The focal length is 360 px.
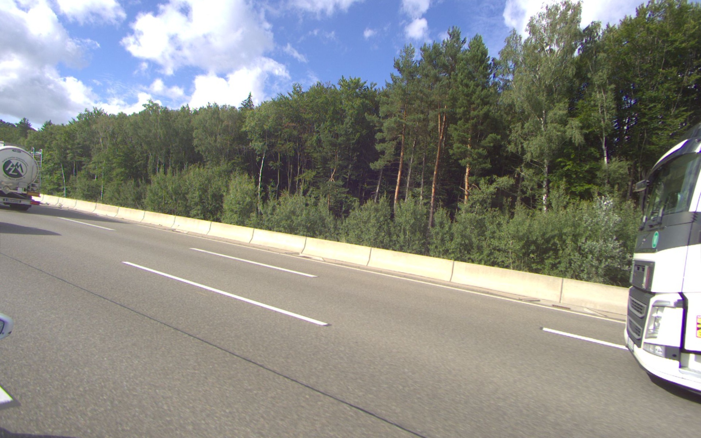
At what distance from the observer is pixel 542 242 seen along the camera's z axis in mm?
25039

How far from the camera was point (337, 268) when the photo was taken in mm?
13582

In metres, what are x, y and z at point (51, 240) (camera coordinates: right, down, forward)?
(-8.87, 0.34, 10.64)

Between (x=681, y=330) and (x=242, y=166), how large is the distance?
55.6 m

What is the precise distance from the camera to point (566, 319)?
8.91 meters

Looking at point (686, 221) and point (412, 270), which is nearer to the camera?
point (686, 221)

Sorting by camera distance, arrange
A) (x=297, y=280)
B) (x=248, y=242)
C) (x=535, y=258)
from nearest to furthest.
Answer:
(x=297, y=280) → (x=248, y=242) → (x=535, y=258)

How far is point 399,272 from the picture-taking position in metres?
14.1

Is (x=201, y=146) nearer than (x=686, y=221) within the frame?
No

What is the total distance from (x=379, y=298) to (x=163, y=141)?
59.6m

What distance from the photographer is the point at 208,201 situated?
47830 millimetres

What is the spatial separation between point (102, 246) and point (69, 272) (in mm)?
4712

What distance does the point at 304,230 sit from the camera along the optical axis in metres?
37.4

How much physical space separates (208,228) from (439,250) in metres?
18.2

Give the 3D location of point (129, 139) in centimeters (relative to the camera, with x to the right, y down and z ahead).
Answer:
(-4102, -1574, 6634)

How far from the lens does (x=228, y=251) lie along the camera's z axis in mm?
14175

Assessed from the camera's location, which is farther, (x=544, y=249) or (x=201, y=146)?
(x=201, y=146)

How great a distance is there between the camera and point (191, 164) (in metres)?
62.4

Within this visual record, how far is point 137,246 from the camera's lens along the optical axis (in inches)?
472

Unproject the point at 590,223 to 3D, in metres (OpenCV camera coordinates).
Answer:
(15.31, -0.32, 23.13)

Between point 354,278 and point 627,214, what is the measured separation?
23.5 meters

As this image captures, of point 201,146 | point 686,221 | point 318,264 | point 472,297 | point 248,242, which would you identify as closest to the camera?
point 686,221

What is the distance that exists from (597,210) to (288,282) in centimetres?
2557
